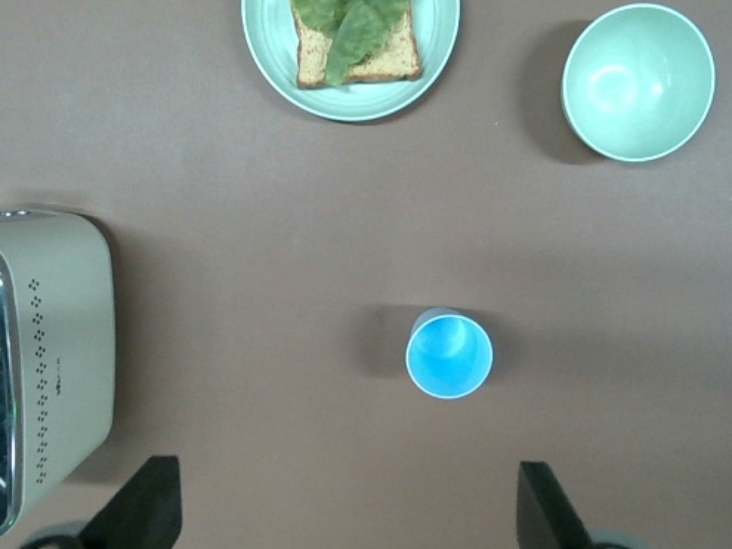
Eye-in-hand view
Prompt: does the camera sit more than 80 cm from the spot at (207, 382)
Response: no

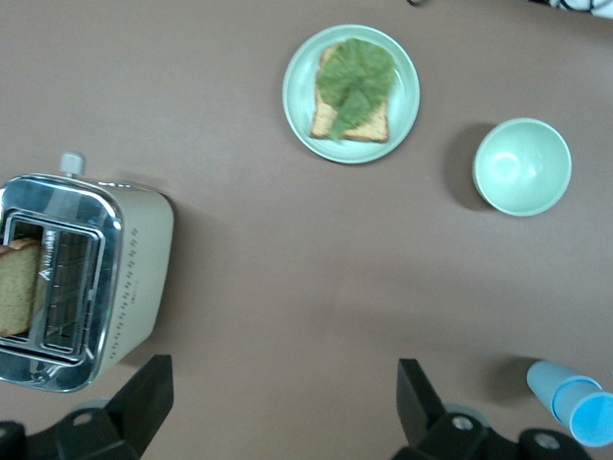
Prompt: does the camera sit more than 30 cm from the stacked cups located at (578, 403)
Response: yes

